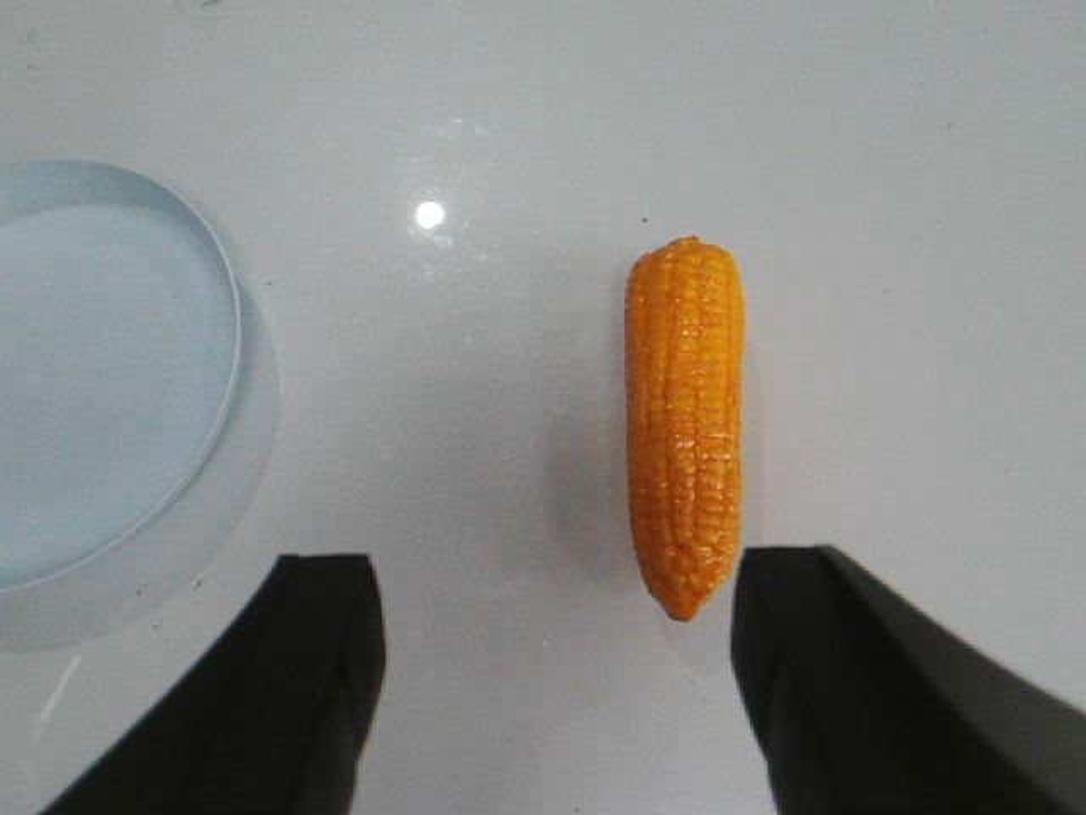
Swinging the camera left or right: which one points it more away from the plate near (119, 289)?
right

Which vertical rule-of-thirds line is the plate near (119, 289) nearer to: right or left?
left

